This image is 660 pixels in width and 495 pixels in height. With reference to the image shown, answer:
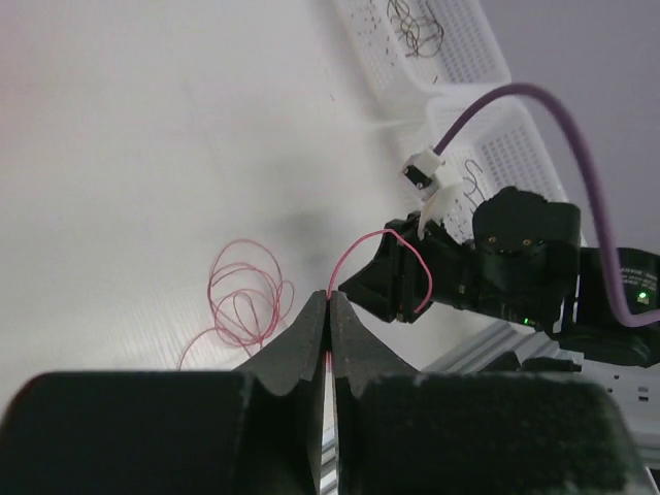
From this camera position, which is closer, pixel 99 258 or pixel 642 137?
pixel 99 258

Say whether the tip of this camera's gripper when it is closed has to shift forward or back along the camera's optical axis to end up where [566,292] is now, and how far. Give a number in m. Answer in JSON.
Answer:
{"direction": "forward", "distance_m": 0.140}

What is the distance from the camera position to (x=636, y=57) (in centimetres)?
59.8

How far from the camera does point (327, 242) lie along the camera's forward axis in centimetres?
52.3

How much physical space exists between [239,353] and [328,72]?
43.3cm

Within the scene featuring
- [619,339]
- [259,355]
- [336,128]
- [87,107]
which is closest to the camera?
[259,355]

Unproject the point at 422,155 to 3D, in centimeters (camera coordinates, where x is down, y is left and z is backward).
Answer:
(-8.4, -7.7, -34.4)

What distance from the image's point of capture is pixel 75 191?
390 millimetres

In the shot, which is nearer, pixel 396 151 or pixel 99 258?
pixel 99 258

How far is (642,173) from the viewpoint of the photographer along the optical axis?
627 mm

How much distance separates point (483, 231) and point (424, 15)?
660mm

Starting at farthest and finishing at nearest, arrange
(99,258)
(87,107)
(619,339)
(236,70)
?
1. (236,70)
2. (87,107)
3. (99,258)
4. (619,339)

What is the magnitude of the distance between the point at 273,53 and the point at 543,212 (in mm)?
450

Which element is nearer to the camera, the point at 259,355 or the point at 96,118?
the point at 259,355

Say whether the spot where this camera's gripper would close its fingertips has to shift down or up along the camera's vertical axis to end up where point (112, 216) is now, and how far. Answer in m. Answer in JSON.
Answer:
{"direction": "up", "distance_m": 0.055}

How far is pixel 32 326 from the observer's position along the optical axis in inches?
13.54

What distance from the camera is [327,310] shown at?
0.398 feet

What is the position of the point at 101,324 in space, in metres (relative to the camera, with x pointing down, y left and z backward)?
(0.065, 0.213, -0.370)

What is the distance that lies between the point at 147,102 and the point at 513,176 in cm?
59.5

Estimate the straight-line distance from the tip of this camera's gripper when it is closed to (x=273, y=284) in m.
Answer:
0.327

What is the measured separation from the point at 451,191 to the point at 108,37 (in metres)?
0.414

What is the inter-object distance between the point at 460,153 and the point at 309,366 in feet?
2.328

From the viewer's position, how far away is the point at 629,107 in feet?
2.033

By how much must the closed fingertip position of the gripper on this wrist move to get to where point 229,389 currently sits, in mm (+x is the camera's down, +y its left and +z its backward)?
(-6, 7, 117)

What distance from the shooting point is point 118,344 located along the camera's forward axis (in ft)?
1.221

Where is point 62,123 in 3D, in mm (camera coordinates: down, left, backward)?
(-131, 271, -401)

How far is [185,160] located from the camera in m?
0.456
